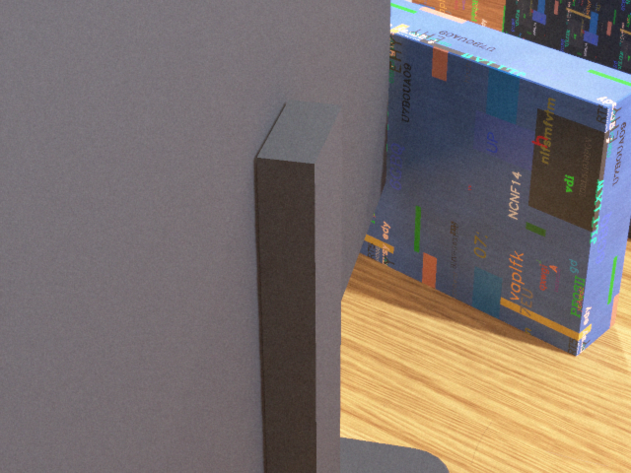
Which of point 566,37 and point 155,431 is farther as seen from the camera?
point 566,37

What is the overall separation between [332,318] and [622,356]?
0.327m

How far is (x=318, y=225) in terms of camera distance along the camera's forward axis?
0.576 meters

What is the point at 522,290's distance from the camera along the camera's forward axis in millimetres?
901

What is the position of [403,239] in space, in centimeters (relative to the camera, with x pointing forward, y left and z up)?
(96.1, -6.4, -0.3)

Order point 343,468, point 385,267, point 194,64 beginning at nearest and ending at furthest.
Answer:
point 194,64, point 343,468, point 385,267

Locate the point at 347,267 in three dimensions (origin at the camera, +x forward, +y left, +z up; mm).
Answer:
(819, -20, -19)

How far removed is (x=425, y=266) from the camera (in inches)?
37.69

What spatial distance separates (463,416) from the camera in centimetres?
84.2

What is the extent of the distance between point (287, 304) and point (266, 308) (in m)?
0.010

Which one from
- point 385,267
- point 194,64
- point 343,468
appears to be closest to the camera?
point 194,64

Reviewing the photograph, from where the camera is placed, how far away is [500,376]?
87.6 cm

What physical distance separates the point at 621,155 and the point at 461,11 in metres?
0.803

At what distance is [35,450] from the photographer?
36.1 cm

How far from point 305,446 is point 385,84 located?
321 mm

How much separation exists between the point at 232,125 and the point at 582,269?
40.2 cm

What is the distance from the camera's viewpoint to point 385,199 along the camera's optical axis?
3.138ft

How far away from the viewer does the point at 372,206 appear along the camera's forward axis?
2.905 feet

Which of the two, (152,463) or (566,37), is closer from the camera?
(152,463)

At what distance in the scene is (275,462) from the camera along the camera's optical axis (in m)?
0.648

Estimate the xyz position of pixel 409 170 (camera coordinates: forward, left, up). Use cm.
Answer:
(92.8, -6.6, 4.6)

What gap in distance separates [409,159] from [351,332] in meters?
0.128
